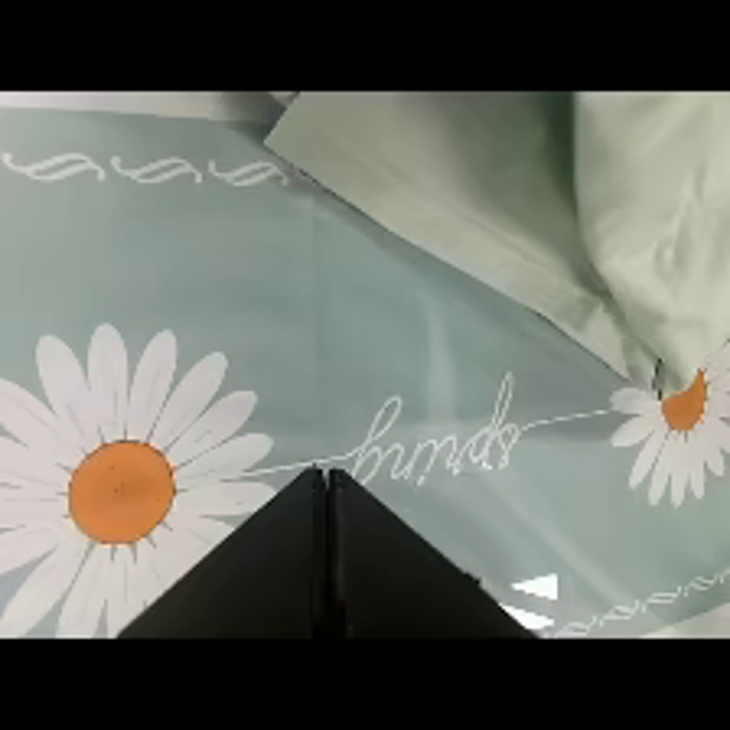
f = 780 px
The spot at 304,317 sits 0.31 m from the camera.
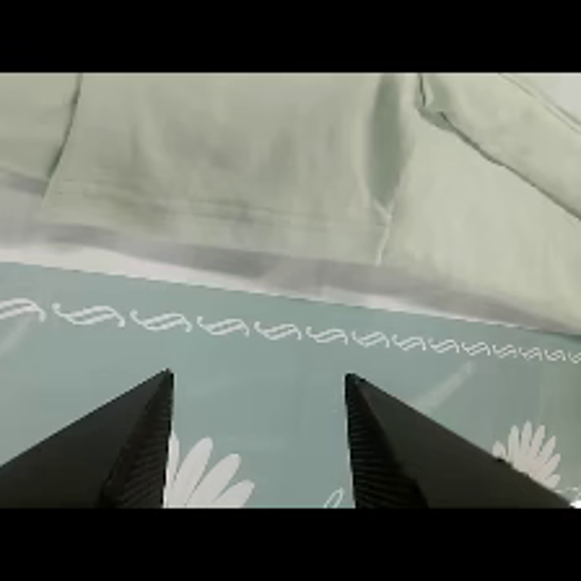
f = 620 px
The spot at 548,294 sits 0.48 m from the camera.
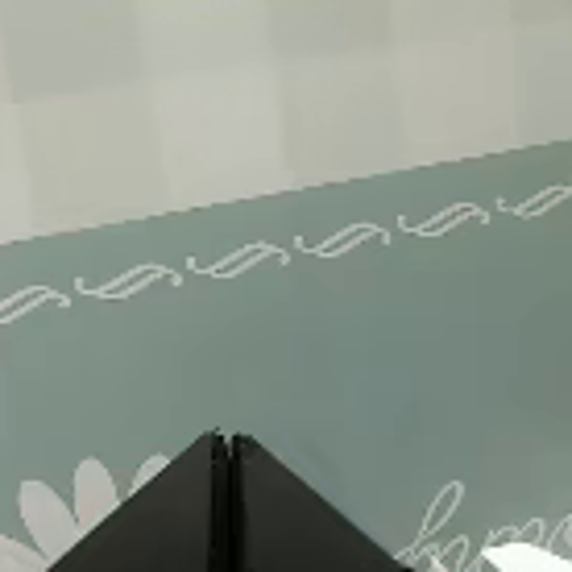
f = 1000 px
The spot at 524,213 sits 0.34 m from the camera.
